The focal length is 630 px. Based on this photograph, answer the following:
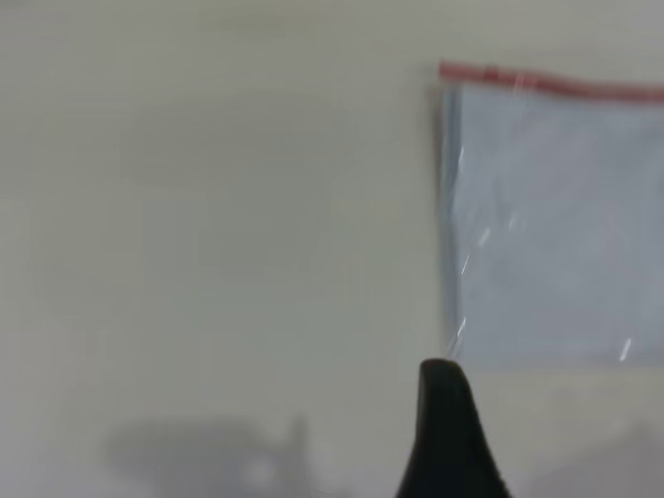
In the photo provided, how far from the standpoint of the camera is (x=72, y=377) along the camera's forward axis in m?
0.424

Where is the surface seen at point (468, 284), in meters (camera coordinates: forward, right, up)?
(0.485, 0.099, -0.022)

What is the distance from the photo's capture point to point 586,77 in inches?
21.58

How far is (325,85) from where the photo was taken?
0.512 m

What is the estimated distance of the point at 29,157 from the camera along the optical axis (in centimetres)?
46.1

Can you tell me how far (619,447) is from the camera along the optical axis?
46.9 centimetres

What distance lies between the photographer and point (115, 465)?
0.413 metres

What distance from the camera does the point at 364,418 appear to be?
1.464ft

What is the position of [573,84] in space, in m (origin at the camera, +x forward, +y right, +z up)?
(0.543, 0.198, 0.146)

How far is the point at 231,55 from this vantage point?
0.507 metres

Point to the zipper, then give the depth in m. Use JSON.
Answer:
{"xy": [549, 81], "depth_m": 0.540}

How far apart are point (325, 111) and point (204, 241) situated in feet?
0.467

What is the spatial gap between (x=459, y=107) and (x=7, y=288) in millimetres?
363

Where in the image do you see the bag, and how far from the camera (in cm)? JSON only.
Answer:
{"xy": [555, 223], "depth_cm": 50.9}

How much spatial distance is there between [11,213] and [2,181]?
2.5cm

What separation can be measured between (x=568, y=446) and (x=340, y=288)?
200 millimetres

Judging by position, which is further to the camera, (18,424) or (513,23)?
(513,23)
